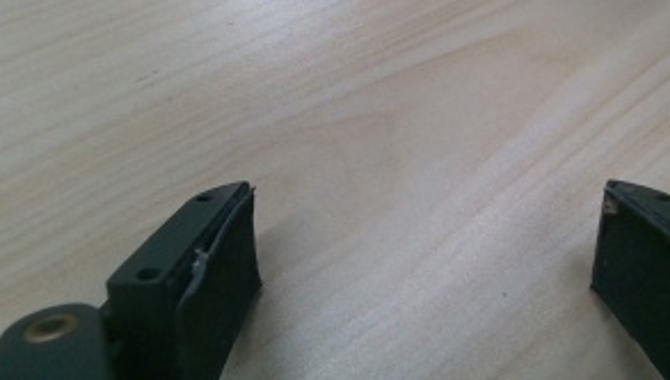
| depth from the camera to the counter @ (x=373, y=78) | 13.3cm |
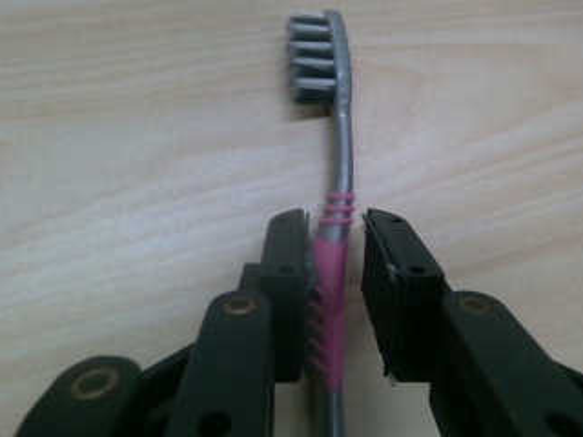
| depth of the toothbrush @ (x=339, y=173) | 11.7cm |
